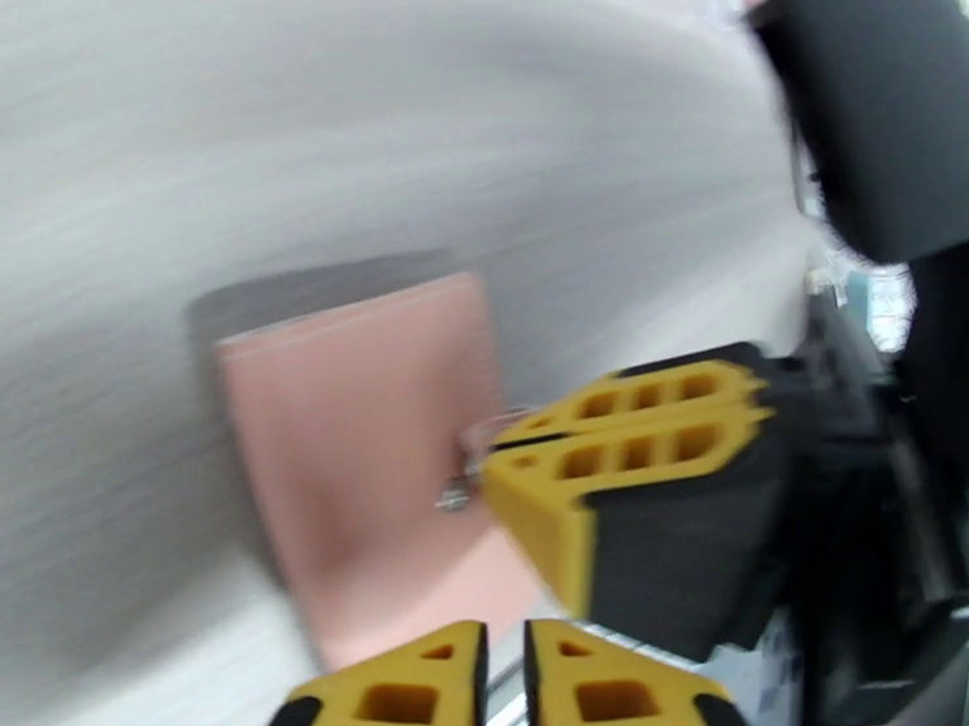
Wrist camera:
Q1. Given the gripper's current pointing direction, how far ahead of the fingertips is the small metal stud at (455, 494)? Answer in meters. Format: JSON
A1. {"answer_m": 0.058}

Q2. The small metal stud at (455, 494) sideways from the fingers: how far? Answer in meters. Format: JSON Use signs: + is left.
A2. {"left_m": 0.011}

